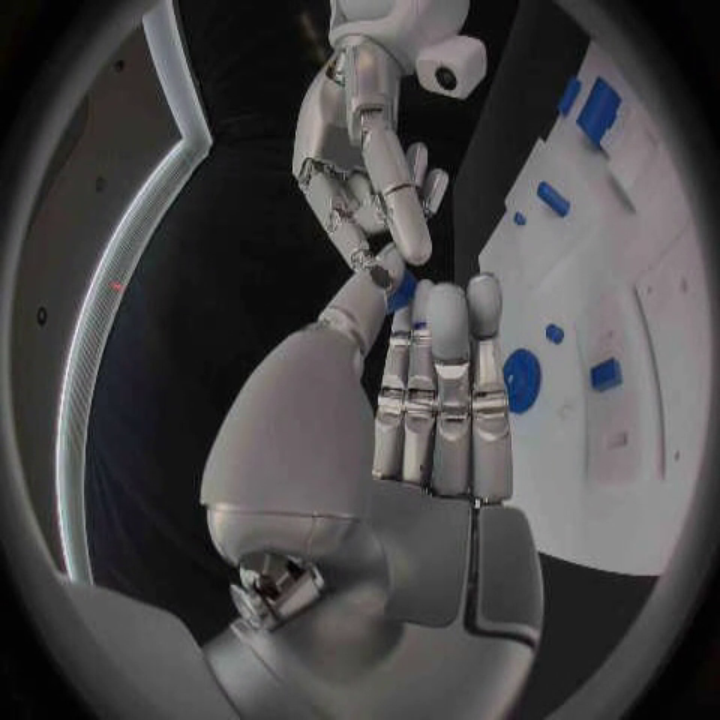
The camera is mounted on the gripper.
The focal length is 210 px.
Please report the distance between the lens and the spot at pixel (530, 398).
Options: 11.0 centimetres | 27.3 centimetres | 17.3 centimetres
17.3 centimetres
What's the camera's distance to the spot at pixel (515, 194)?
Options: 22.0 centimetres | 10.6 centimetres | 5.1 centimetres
22.0 centimetres
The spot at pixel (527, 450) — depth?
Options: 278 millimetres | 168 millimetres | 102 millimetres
168 millimetres
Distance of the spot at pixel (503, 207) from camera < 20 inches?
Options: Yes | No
Yes
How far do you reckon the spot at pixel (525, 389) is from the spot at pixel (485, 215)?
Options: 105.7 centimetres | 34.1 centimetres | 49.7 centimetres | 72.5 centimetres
34.1 centimetres
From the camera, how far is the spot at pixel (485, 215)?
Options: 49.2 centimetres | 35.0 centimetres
35.0 centimetres
